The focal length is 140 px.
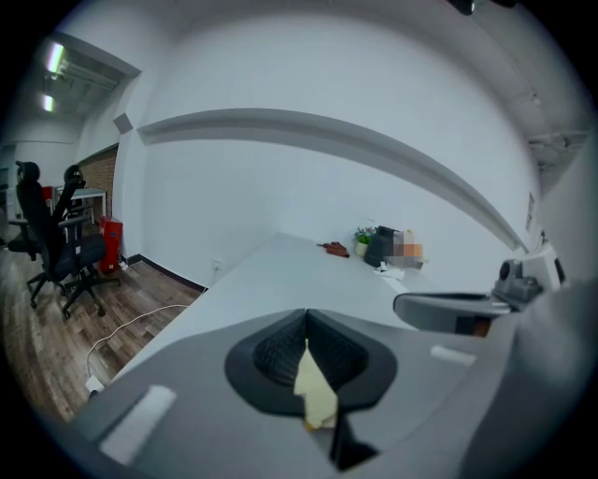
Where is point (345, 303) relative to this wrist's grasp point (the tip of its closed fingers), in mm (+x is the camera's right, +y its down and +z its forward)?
(110, 116, 234)

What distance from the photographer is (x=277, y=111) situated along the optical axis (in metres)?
0.63

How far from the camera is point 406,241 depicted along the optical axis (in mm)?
653

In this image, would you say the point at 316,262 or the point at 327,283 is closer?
the point at 327,283

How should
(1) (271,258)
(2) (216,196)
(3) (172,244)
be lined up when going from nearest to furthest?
(1) (271,258)
(2) (216,196)
(3) (172,244)

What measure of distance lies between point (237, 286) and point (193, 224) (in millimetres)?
963

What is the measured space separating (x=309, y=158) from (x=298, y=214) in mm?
356

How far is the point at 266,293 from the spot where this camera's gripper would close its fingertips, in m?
0.23

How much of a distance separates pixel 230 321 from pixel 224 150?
41.07 inches

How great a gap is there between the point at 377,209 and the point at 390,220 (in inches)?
4.85

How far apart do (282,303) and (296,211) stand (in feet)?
2.15

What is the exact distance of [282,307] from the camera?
0.28 m

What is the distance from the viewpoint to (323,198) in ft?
2.76

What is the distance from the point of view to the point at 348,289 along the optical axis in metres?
0.42

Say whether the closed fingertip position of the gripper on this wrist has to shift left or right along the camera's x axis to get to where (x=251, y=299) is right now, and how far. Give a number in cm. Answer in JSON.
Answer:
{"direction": "left", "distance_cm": 11.2}

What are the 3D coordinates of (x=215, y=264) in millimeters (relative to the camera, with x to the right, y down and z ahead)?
(-673, 197, 1009)

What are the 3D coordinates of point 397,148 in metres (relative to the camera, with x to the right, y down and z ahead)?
(0.592, -0.557, 0.672)

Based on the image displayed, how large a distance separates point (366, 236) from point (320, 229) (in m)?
0.28

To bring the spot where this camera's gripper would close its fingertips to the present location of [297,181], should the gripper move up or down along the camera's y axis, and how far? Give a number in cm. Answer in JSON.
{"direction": "up", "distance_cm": 41.2}

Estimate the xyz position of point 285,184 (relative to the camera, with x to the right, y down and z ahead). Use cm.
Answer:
(-9.3, -33.9, 83.7)

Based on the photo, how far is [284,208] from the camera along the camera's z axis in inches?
34.27

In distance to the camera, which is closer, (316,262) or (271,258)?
(271,258)

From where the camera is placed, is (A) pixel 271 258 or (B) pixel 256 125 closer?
(A) pixel 271 258

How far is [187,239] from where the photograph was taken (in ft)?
3.21

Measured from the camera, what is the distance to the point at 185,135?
0.78 m

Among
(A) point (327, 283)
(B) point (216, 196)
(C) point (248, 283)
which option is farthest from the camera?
(B) point (216, 196)

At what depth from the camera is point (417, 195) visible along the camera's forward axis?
78.5 centimetres
